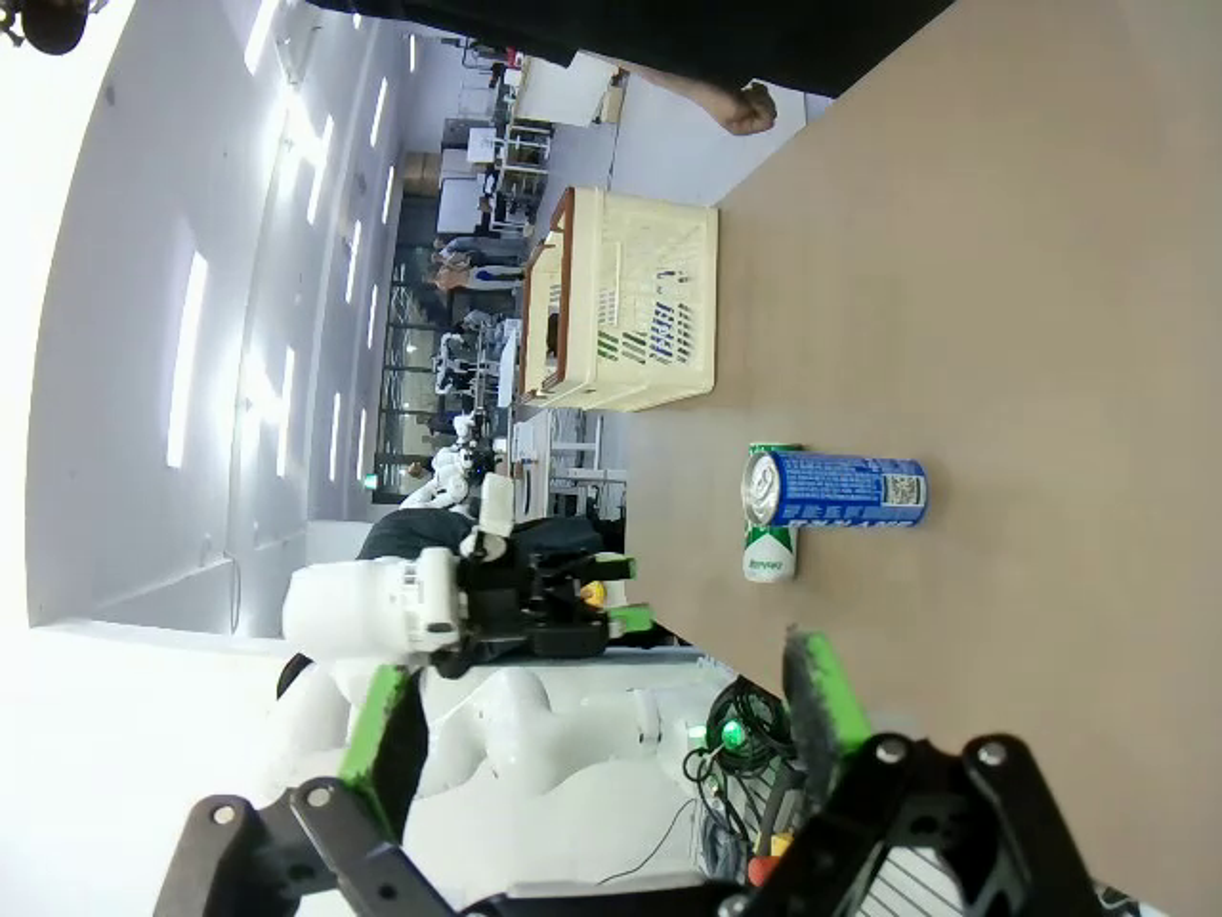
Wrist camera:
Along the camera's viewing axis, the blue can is 45.3 centimetres out.
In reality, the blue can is 4.9 centimetres wide.
